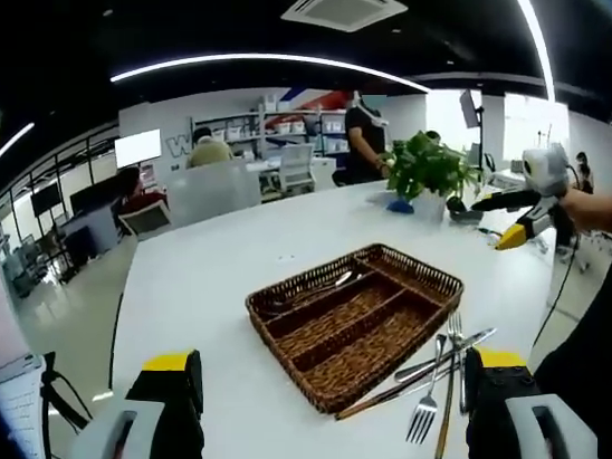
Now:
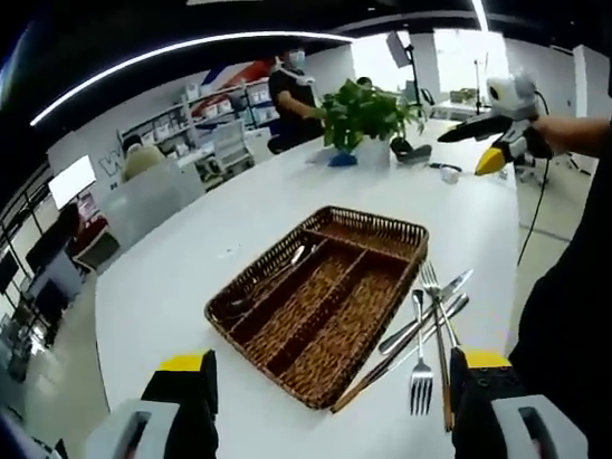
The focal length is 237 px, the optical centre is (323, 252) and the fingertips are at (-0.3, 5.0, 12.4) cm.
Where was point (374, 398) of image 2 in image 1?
[379, 418]
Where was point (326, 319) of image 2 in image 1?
[354, 339]
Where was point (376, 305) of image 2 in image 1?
[403, 337]
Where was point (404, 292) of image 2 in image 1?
[430, 332]
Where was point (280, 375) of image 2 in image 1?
[301, 372]
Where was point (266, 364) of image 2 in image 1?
[291, 359]
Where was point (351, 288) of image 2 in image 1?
[383, 318]
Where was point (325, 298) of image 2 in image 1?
[359, 319]
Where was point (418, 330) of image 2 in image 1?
[433, 368]
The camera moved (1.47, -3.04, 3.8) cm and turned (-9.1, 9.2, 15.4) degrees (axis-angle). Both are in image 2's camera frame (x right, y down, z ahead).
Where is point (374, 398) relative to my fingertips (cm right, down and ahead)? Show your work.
Match in image 1: (379, 418)
Lens distortion: too large to triangulate
Depth ~ 24.5 cm
Right of the camera ~ 6.3 cm
Down from the camera ~ 17.9 cm
Offset = (right, down, depth) - fingertips = (6.3, 17.9, 24.5) - (-0.3, 5.0, 12.4) = (6.6, 12.9, 12.1) cm
Between the fingers? no
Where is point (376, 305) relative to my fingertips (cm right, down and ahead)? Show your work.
Match in image 1: (403, 337)
Lens distortion: too large to triangulate
Depth ~ 35.5 cm
Right of the camera ~ 8.3 cm
Down from the camera ~ 8.2 cm
Offset = (right, down, depth) - fingertips = (8.3, 8.2, 35.5) - (-0.3, 5.0, 12.4) = (8.6, 3.2, 23.1) cm
Between the fingers? no
